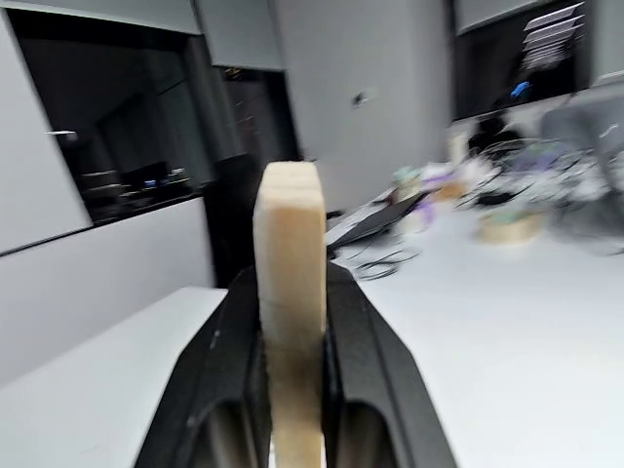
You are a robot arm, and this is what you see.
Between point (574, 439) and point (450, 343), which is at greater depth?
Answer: point (450, 343)
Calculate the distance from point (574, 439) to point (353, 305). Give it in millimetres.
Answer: 337
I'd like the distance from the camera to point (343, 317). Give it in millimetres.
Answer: 68
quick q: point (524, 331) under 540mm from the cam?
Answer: Yes
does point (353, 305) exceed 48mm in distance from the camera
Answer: Yes
